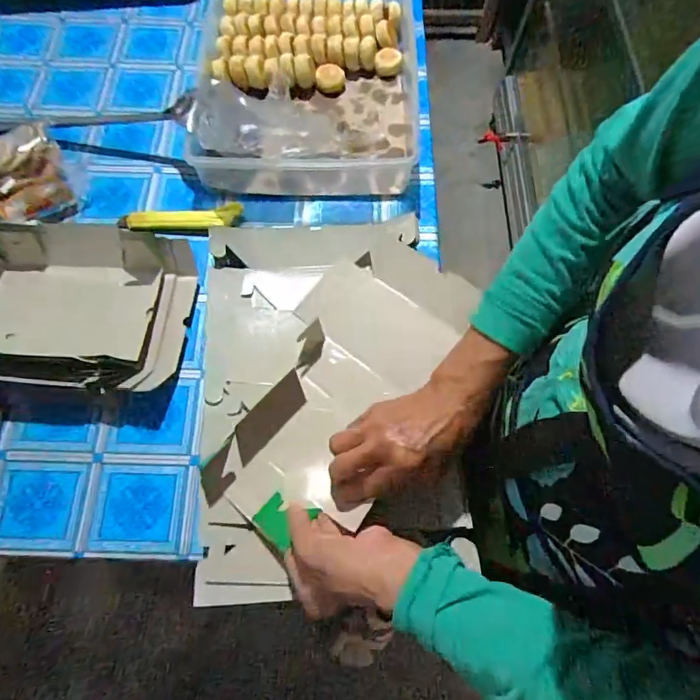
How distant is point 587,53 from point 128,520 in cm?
163.0

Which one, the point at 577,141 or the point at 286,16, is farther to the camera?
the point at 577,141

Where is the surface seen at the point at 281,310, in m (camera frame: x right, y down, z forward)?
(-0.077, -0.045, 0.528)

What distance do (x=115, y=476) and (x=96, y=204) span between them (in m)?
0.343

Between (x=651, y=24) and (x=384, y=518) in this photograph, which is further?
(x=651, y=24)

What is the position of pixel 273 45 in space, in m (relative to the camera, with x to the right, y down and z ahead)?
(-0.103, -0.411, 0.629)

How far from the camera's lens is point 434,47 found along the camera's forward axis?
5.474 feet

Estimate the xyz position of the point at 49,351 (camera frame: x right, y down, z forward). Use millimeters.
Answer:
(-329, 1, 511)

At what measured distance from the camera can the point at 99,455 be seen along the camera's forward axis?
1.581 ft

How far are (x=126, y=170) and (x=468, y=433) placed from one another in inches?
21.11

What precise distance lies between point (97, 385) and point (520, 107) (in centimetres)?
144.1

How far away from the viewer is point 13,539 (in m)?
0.449

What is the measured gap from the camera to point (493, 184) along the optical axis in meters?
1.462

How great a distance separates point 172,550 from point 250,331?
0.229 m

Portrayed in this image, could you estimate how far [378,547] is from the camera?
0.361 m

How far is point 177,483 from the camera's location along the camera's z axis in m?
0.475

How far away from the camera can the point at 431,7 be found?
158.6cm

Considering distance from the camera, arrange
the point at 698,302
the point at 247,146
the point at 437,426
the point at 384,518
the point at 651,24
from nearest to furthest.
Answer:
the point at 698,302, the point at 437,426, the point at 384,518, the point at 247,146, the point at 651,24

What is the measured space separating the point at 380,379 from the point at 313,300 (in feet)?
0.382

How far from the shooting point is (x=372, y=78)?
66.6 cm

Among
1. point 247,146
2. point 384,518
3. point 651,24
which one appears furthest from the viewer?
point 651,24

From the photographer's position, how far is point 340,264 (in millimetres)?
544

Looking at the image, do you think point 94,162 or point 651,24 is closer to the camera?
point 94,162
